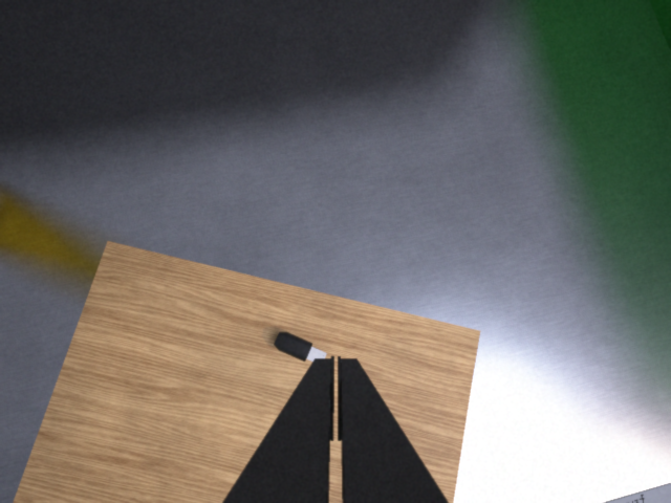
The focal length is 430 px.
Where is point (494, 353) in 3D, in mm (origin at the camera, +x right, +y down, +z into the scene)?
(151, 97, 411)

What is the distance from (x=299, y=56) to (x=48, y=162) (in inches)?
10.74

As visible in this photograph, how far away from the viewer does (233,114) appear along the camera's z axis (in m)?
0.443

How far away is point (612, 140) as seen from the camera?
1.535ft

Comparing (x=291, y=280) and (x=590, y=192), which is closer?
(x=291, y=280)

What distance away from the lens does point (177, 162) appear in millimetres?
428

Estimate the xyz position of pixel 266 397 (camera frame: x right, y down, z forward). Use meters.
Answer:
(-0.062, 0.131, 0.388)

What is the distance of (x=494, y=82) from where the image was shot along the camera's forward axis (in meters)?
0.473

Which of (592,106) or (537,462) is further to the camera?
(592,106)

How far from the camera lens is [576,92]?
47.7 centimetres

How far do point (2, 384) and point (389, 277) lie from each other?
356 mm

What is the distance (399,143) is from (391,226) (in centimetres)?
9.1

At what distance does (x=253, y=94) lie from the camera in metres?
0.449

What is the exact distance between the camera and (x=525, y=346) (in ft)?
1.361

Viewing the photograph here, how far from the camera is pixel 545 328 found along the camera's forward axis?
420mm

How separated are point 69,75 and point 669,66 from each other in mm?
654
